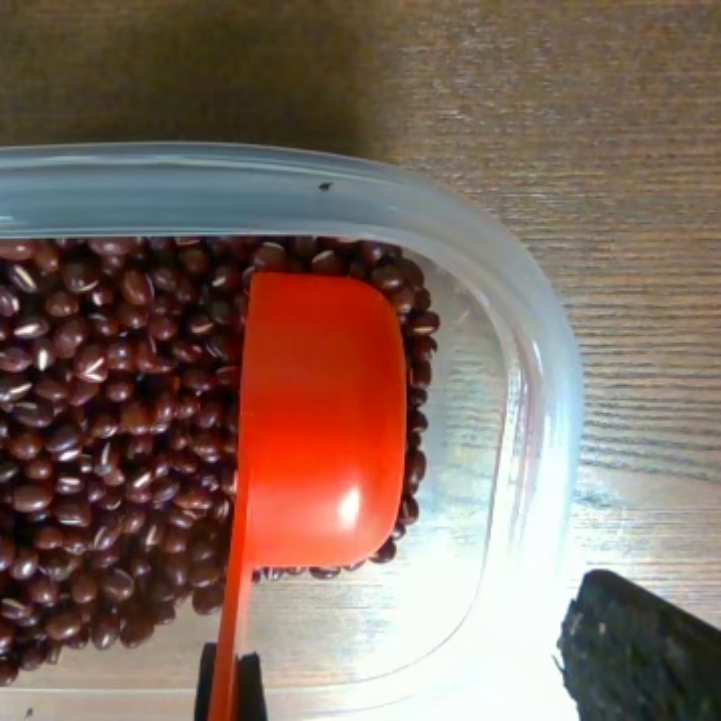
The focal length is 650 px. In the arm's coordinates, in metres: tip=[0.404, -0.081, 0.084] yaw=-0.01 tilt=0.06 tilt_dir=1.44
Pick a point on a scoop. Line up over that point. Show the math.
Scoop: at (321, 381)
Going straight down, the gripper lands at: (263, 517)
Error right in the image ≈ 0.010 m
Error up in the image ≈ 0.023 m
Image right, in the arm's axes = (cos(yaw), sin(yaw)) = (cos(-0.01), sin(-0.01)) = (1.000, -0.010)
Image up, in the arm's axes = (-sin(yaw), cos(yaw)) = (0.010, 1.000)
Move = error right × image right + error up × image up = 0.010 × (1.000, -0.010) + 0.023 × (0.010, 1.000) = (0.010, 0.023) m
Goal = tip + move = (0.404, -0.081) + (0.010, 0.023) = (0.414, -0.058) m
Distance to move = √(0.010² + 0.023²) = 0.025 m
Lined up before the move (within 0.02 m)? 0.025 ≥ 0.02, so no
